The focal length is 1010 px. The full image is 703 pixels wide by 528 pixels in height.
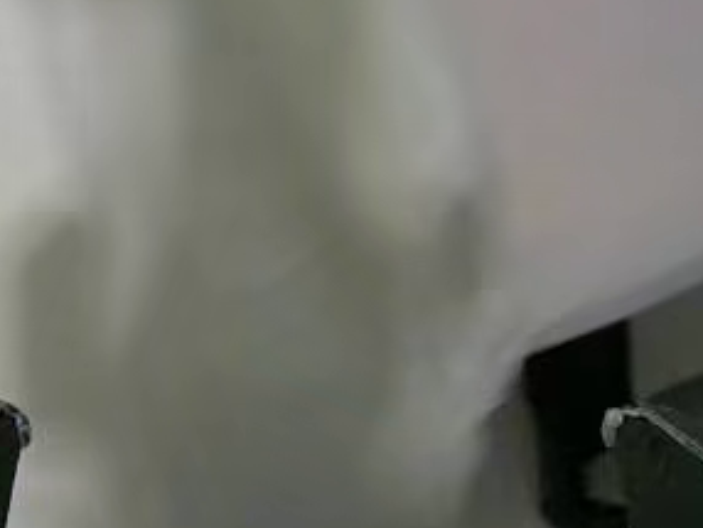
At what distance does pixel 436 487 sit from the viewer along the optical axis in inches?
9.36

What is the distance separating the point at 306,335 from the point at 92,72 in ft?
0.215

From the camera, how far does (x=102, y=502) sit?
0.647 ft

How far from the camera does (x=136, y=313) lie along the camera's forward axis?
18.8 centimetres

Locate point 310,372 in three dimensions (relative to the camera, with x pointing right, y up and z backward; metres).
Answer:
(-0.008, -0.022, -0.204)

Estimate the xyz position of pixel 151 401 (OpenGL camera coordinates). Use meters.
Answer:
(-0.039, -0.027, -0.193)

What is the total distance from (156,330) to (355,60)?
66mm

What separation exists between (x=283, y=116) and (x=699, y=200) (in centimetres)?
13.2

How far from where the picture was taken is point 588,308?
0.897ft

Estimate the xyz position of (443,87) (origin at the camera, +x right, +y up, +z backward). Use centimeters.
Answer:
(2.1, 4.2, -24.4)

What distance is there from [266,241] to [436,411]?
0.061 metres

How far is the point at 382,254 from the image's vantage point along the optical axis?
0.210 meters

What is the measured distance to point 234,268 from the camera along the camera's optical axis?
19.3cm

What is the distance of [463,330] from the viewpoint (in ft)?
0.749

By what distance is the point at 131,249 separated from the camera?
7.30 inches

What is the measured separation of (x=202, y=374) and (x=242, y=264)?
0.077 ft

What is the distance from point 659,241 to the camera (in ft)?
0.901
